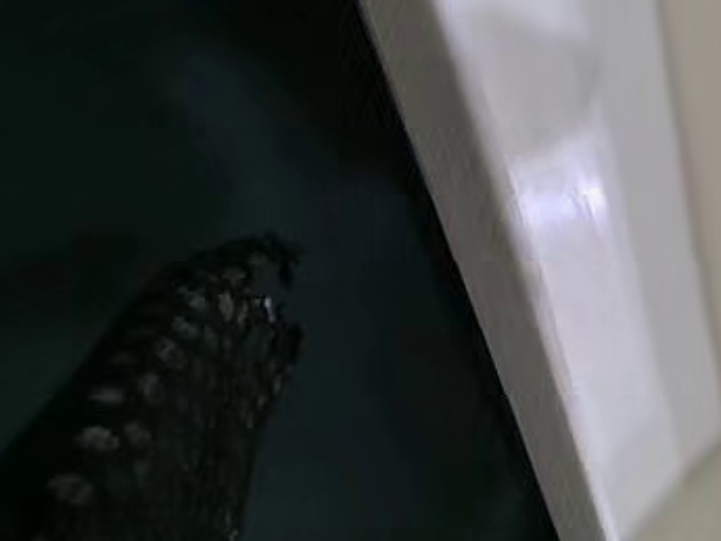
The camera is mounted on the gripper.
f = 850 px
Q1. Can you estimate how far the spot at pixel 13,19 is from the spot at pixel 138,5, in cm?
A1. 1.6 cm or so.

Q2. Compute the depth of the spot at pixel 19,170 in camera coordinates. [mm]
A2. I'd say 130 mm.

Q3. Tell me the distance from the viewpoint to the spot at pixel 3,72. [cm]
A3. It's about 12.3 cm away.

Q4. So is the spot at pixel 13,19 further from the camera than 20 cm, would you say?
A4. No

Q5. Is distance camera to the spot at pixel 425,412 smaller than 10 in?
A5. Yes

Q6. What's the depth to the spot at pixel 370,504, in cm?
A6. The spot at pixel 370,504 sits about 17.7 cm away.

